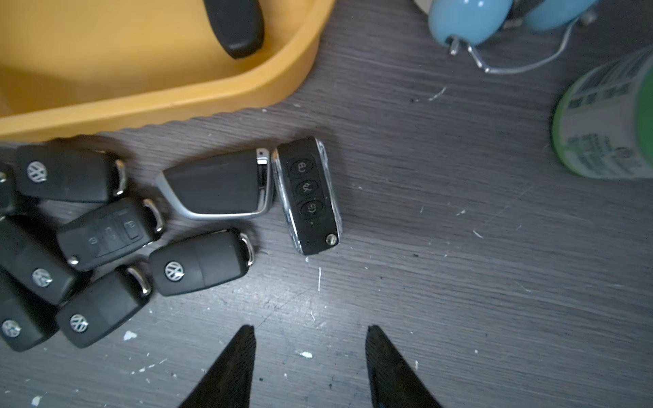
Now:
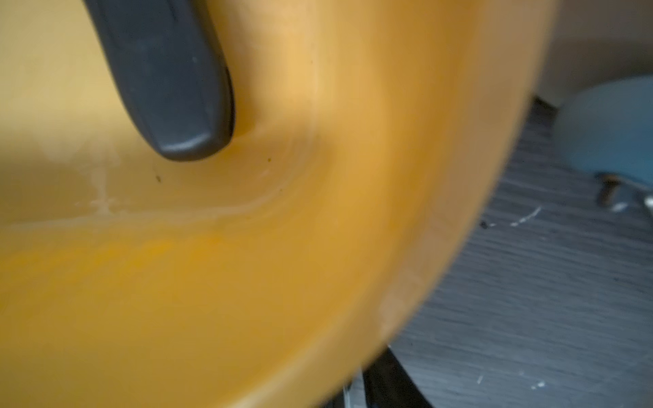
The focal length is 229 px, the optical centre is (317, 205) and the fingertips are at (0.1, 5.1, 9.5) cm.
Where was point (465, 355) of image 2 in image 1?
[410, 192]
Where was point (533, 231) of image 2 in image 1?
[443, 103]
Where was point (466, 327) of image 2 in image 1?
[408, 171]
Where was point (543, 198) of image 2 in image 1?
[446, 81]
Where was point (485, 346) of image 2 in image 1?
[422, 184]
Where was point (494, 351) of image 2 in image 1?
[428, 188]
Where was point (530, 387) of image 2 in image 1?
[455, 214]
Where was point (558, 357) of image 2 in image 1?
[471, 191]
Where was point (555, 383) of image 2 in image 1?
[472, 210]
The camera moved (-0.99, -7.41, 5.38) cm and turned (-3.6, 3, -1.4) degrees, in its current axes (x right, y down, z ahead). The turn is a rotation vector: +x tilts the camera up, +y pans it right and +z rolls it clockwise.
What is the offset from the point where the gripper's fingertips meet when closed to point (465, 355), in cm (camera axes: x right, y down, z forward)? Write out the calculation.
In image 1: (410, 192)
Lens distortion: small
Corrected for the turn = (410, 192) rotated by (3.6, -3, 1.4) degrees = (397, 180)
Disparity in y = 180 − 355 = -175 px
Pixels from centre = 180 − 205 = -25 px
Depth = (focal length × move down − pixels from centre × move ahead) / disparity = (229 × (-7.41) − (-25) × 5.38) / (-175) = (-1696.89 − (-134.5)) / (-175) = -1562.39 / (-175) = 8.9 cm
Right of the camera ≈ 5.8 cm
Down from the camera ≈ 5.5 cm
From the fingertips = (right, down, depth) − fingertips = (5.8, 5.5, 8.9) − (0.1, 5.1, 9.5) = (5.7, 0.4, -0.6) cm
Is that point where the fingertips would close? no
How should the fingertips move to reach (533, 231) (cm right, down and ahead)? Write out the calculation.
In image 1: (443, 103)
Lens distortion: small, but non-square pixels can throw off triangulation
Estimated depth ≈ 8.5 cm
Right of the camera = (x − centre x) × depth / focal length = (533 − 317) × 8.5 / 229 = 8.0 cm
Down from the camera = (y − centre y) × depth / focal length = (231 − 205) × 8.5 / 229 = 1.0 cm
From the fingertips = (right, down, depth) − fingertips = (8.0, 1.0, 8.5) − (0.1, 5.1, 9.5) = (7.9, -4.1, -1.0) cm
Is that point where the fingertips would close? no
